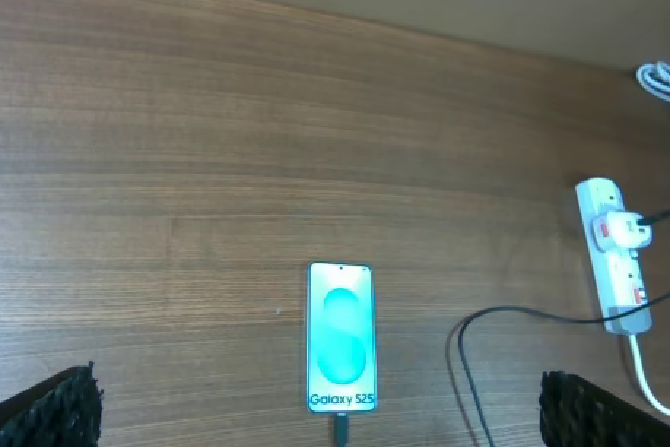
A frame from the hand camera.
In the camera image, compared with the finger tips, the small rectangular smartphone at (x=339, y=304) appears higher.
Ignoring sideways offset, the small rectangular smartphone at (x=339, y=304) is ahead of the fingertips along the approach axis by 12.9 in.
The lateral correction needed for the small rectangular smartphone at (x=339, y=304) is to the right.
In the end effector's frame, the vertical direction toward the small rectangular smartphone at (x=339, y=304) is down.
